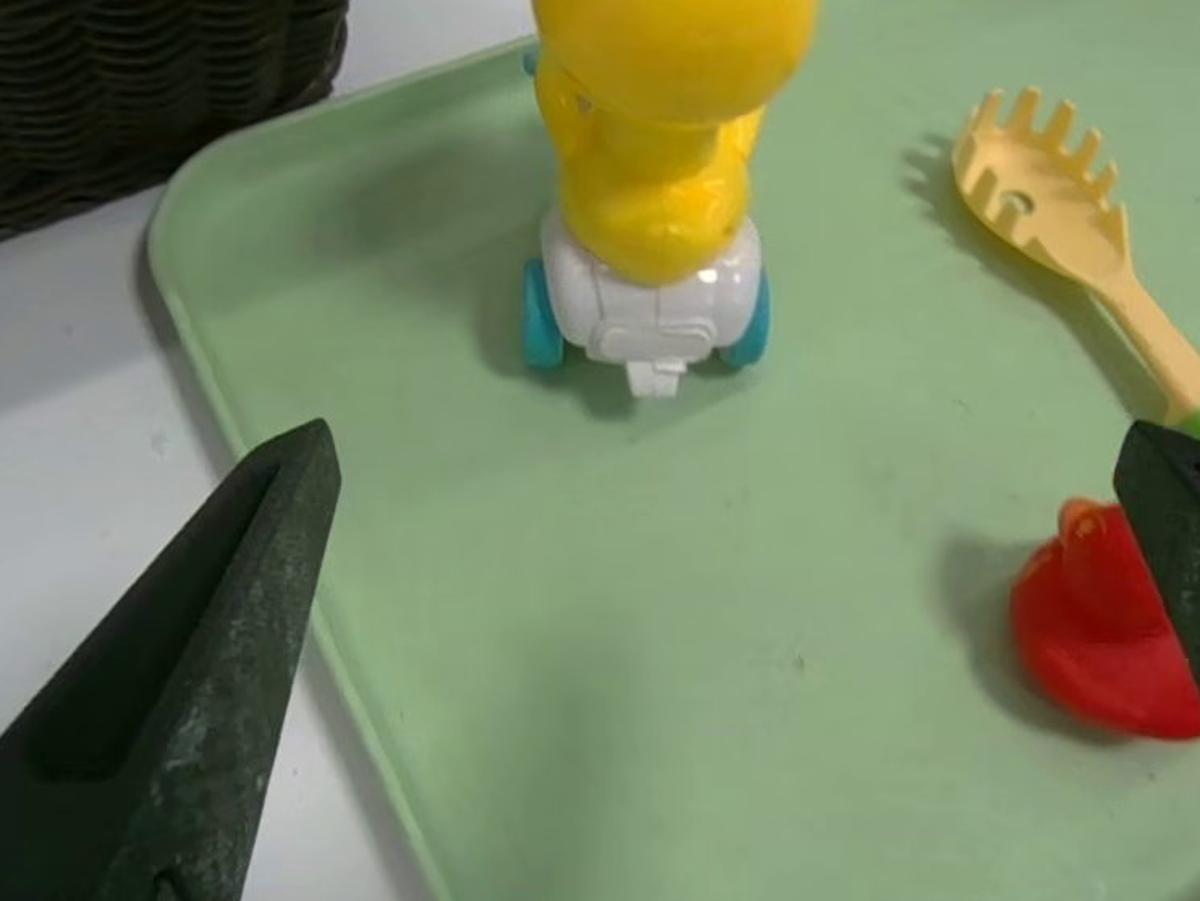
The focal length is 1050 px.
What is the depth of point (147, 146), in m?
0.254
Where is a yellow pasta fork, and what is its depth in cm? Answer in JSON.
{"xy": [1100, 266], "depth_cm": 26.9}
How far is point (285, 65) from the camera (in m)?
0.256
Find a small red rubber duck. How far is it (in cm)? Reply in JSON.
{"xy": [1108, 634], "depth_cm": 21.1}
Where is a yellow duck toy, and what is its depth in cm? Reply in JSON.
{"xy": [660, 135], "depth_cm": 20.5}
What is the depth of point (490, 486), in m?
0.243
